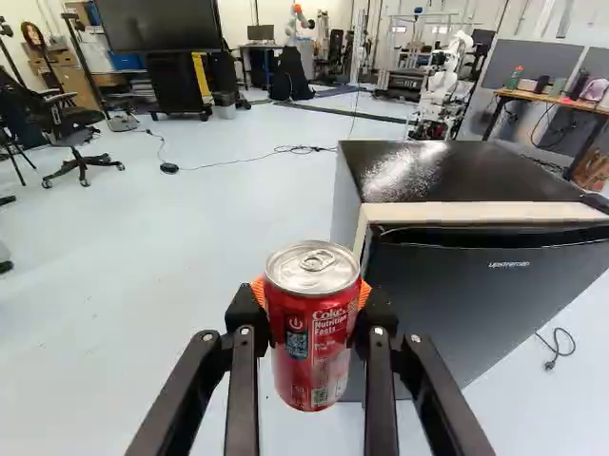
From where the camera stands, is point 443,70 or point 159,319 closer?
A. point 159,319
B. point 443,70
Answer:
A
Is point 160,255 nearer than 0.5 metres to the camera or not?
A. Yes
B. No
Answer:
B
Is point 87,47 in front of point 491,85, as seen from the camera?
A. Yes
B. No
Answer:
B
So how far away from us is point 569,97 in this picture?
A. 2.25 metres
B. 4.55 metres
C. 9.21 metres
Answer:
A
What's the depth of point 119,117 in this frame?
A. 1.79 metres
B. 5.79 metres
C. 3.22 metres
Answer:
C
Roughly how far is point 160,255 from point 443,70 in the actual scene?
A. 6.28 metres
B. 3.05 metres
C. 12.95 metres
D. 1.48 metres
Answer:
B
